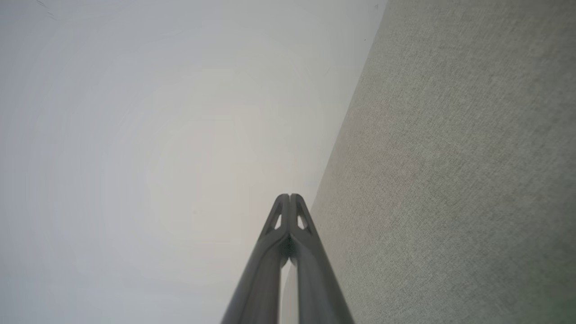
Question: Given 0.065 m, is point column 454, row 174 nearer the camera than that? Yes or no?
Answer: no

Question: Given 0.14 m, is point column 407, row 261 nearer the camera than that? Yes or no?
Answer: no

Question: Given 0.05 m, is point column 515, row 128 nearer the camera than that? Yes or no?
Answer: no

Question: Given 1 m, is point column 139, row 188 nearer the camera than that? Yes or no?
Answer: yes

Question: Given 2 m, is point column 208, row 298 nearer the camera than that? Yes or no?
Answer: yes

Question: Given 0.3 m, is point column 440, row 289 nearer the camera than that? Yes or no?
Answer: yes

